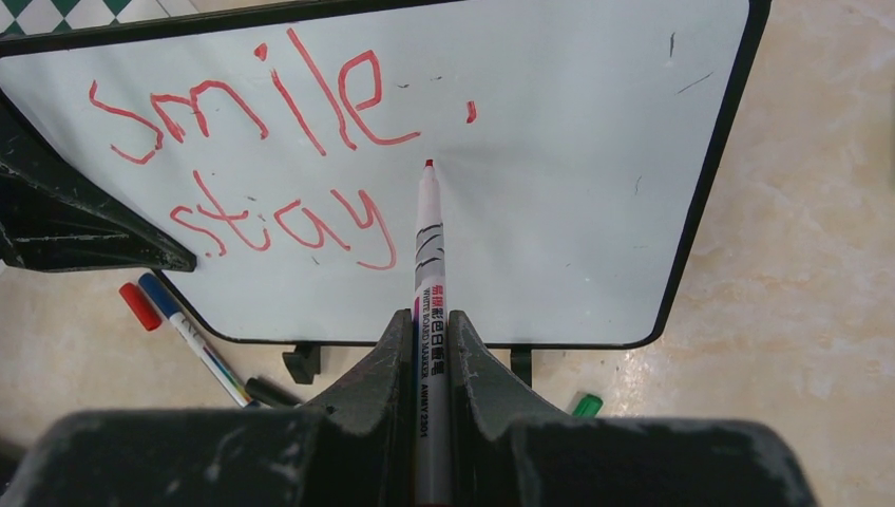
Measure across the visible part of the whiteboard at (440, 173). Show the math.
Real size ≈ 27.4 cm
Opposite edges: (82, 173), (701, 173)
Size in the image = 701 - 82 = 619 px
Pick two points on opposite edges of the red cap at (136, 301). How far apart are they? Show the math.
Real size ≈ 4.4 cm
Opposite edges: (125, 284), (156, 328)
Size in the image = √((156 - 125)² + (328 - 284)²) = 54 px
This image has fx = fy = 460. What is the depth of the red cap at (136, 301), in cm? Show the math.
Depth = focal length · real size / size in the image = 460 · 4.4 / 54 = 37.5 cm
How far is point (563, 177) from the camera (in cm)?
18.5
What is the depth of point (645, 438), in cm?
3.4
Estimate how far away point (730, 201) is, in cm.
28.8
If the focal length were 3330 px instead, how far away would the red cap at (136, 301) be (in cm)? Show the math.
Depth = focal length · real size / size in the image = 3330 · 4.4 / 54 = 271.3 cm
